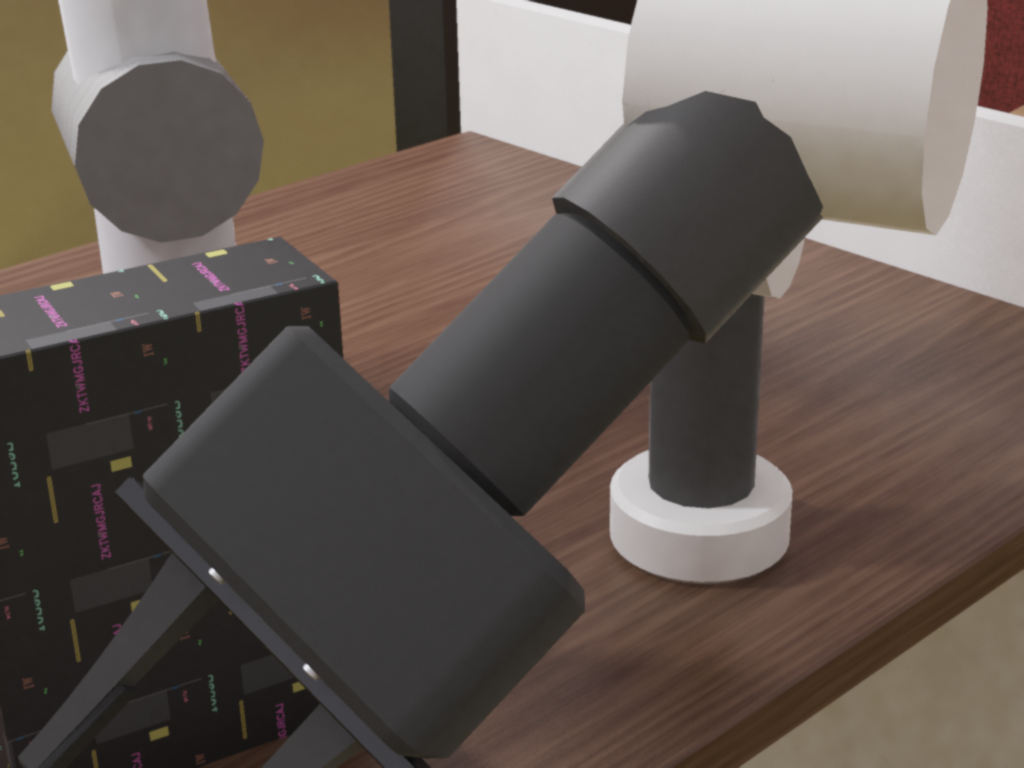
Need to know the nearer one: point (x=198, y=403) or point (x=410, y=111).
Going with point (x=198, y=403).
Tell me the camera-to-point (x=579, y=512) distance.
That's 90.7 cm.
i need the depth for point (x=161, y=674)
It's about 69.1 cm away.
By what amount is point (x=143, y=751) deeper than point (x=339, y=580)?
Around 30.3 cm, I think.
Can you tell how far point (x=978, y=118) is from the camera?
I'd say 112.1 cm.
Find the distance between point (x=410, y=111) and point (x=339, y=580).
Looks like 241.1 cm.
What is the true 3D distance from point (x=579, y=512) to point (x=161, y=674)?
28.7 cm or so.
